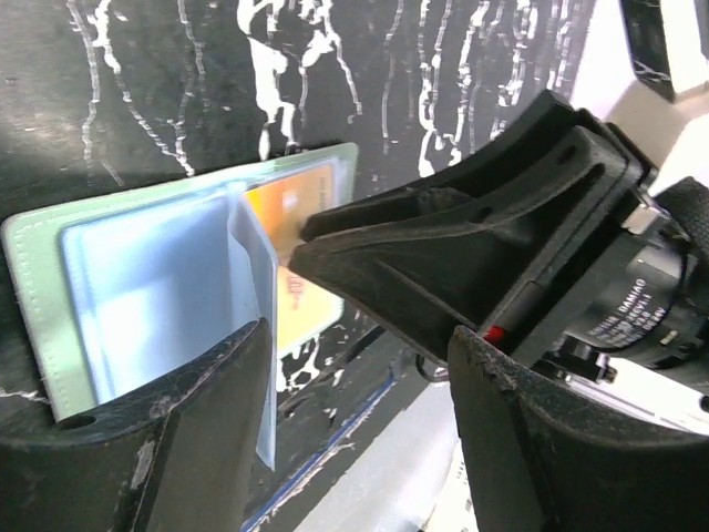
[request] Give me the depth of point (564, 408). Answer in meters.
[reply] That's 0.080 m.
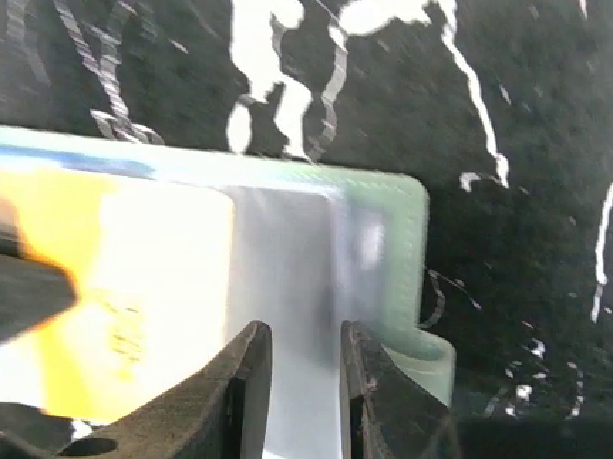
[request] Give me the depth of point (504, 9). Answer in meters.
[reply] That's 0.126 m.
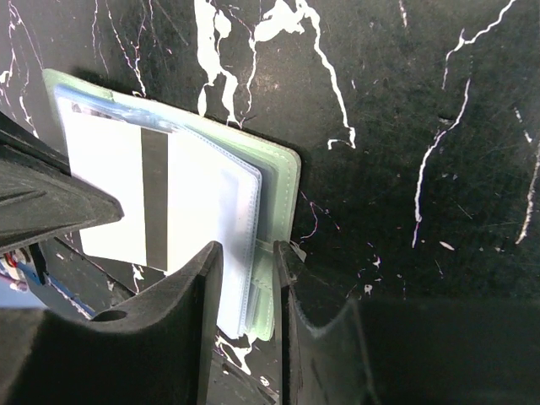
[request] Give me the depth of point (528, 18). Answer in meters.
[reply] That's 0.084 m.
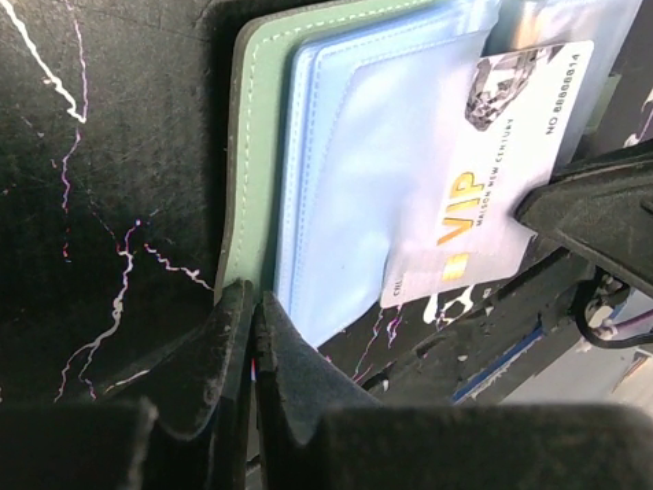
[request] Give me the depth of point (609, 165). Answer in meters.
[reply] That's 0.194 m.
